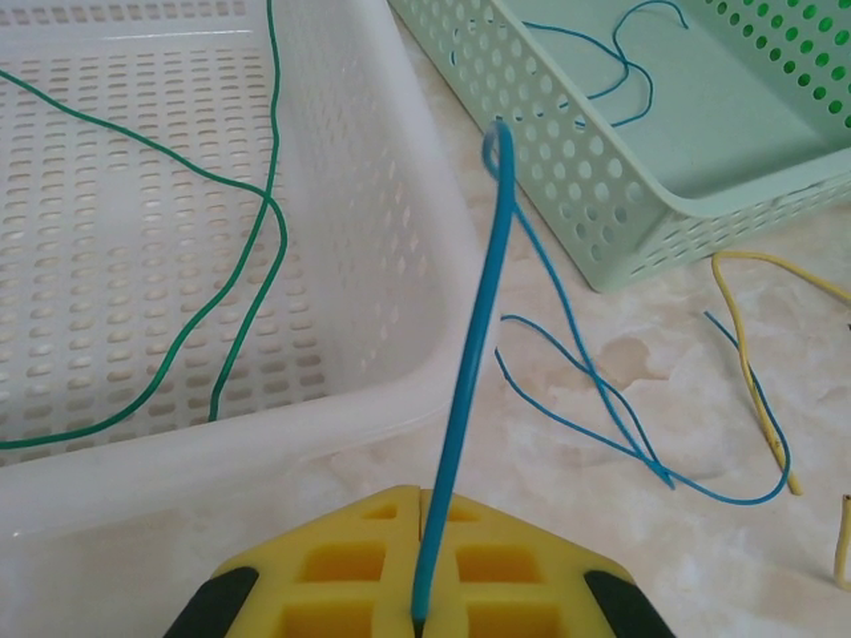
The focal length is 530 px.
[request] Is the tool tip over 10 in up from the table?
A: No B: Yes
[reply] A
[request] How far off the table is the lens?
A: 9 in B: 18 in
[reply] A
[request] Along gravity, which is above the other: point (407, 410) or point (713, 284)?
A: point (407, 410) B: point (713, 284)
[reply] A
